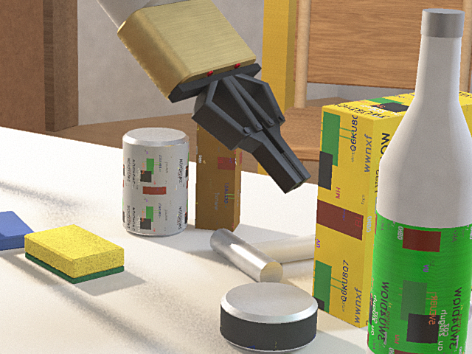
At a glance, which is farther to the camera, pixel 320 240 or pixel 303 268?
pixel 303 268

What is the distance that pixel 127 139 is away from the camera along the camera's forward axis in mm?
1167

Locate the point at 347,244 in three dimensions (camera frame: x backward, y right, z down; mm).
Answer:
(-956, 100, 61)

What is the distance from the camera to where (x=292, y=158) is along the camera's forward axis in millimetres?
717

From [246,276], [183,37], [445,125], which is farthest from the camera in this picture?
[246,276]

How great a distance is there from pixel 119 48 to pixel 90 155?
2888mm

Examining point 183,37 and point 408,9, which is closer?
point 183,37

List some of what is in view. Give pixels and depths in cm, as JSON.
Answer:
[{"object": "sponge", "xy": [74, 254], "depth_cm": 105.1}, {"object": "can", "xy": [155, 181], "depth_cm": 116.1}]

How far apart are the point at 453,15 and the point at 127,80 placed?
12.188 feet

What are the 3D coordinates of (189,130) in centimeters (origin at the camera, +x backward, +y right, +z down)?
(-430.6, -18.9, -18.9)

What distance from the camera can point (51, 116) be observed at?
164.89 inches

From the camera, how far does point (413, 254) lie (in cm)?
77.5

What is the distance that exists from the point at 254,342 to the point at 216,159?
334 mm

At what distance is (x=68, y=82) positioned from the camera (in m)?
4.227

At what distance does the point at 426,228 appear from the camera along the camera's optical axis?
767 mm

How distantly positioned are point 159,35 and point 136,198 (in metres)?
0.493

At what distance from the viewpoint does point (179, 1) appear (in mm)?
737

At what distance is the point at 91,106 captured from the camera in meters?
4.339
